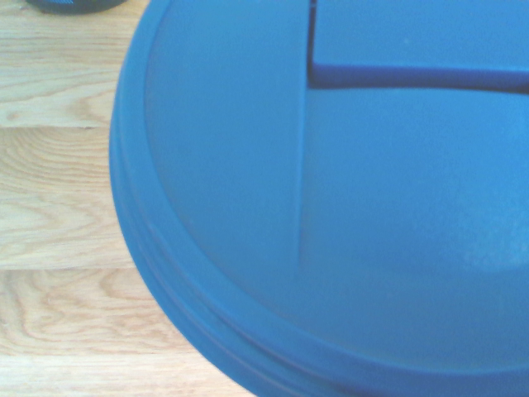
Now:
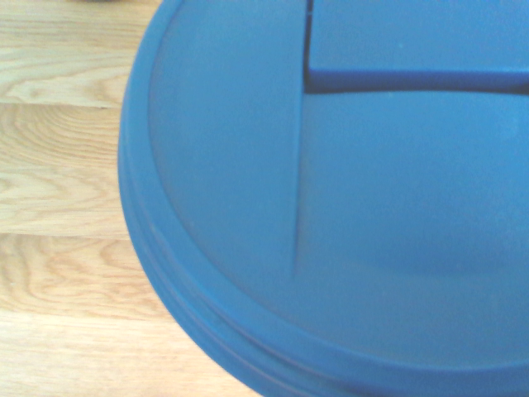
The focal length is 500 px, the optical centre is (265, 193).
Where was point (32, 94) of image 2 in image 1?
[9, 117]
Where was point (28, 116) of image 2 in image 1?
[7, 141]
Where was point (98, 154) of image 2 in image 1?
[88, 177]
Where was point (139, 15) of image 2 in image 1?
[118, 27]
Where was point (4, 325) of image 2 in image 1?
[1, 371]
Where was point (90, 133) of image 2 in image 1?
[77, 155]
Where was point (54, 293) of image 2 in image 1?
[53, 331]
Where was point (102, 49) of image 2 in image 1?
[82, 65]
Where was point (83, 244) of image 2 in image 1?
[80, 276]
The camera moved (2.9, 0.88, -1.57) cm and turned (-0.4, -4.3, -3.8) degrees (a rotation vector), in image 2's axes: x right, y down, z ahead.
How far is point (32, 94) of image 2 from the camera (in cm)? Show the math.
Match in image 1: (9, 117)
Lens distortion: small
Without the rotation = (9, 117) rotated by (0.4, 4.3, 3.8) degrees = (60, 101)
Shift in x = 60 - 32 = 28 px
Pixels from centre = 60 - 265 = -205 px
Depth = (focal length * move right - pixels from centre * move ahead) / shift = (500 * 2.9 - (-205) * (-1.57)) / 28 = (1450 - 321.85) / 28 = 1128.15 / 28 = 40.3 cm
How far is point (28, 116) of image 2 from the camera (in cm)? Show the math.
Match in image 1: (7, 141)
Lens distortion: small
Without the rotation = (7, 141) rotated by (0.4, 4.3, 3.8) degrees = (57, 124)
Shift in x = 57 - 28 = 29 px
Pixels from centre = 57 - 265 = -208 px
Depth = (focal length * move right - pixels from centre * move ahead) / shift = (500 * 2.9 - (-208) * (-1.57)) / 29 = (1450 - 326.56) / 29 = 1123.44 / 29 = 38.7 cm
